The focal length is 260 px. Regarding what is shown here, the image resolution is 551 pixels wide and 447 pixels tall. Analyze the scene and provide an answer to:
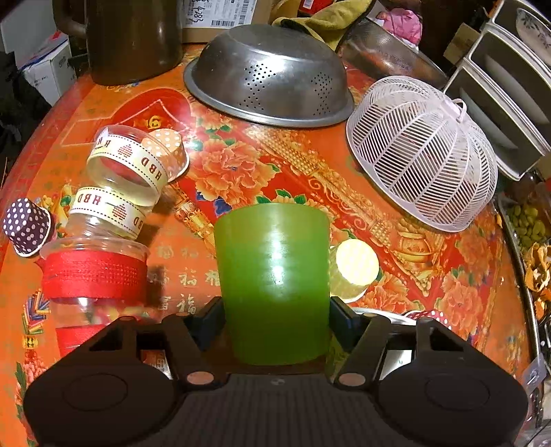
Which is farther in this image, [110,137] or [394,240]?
[394,240]

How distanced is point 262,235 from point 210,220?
0.307ft

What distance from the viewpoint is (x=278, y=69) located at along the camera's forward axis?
0.249m

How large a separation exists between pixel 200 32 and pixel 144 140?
367 mm

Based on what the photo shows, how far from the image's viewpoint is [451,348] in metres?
0.069

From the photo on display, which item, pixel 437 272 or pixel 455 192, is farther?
pixel 437 272

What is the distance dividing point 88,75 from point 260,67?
1.003ft

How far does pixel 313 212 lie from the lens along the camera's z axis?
13.5cm

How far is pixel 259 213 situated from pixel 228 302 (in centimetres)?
5.1

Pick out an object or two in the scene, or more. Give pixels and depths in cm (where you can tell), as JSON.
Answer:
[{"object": "green plastic cup", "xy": [274, 282], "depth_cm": 12.3}, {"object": "steel colander", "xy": [269, 76], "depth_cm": 25.1}, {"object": "red ribbon spool", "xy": [93, 275], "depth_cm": 10.2}, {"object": "yellow cap", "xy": [355, 263], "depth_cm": 18.1}, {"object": "white mesh food cover", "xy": [424, 155]}]

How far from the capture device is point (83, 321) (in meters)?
0.096

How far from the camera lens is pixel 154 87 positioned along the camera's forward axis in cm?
27.2

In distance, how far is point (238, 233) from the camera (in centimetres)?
12.9

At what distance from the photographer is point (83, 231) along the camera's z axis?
0.125 m

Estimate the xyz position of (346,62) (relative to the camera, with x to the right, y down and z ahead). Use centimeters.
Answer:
(14.9, -37.8, 42.2)

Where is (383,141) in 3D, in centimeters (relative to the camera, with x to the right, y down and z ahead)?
(11.3, -10.6, 23.6)

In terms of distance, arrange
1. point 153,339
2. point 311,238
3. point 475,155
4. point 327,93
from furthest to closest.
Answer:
point 327,93
point 475,155
point 311,238
point 153,339

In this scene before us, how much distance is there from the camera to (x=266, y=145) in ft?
0.844
